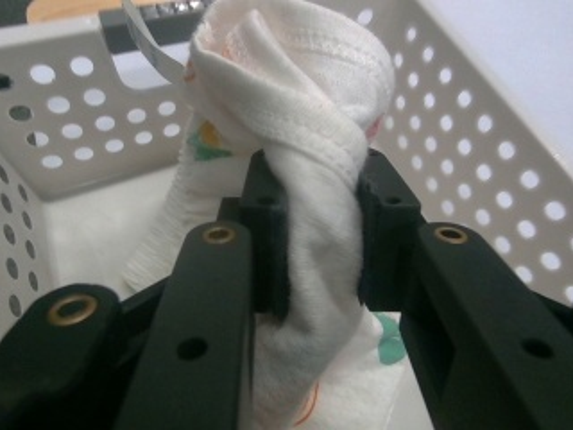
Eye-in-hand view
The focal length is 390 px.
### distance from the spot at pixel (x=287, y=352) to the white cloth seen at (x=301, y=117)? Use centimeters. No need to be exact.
6 cm

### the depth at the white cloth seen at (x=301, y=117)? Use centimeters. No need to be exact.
9 cm

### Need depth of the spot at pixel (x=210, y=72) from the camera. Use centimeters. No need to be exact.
10 cm

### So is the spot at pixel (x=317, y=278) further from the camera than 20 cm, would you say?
no

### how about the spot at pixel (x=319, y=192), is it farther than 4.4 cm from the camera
yes

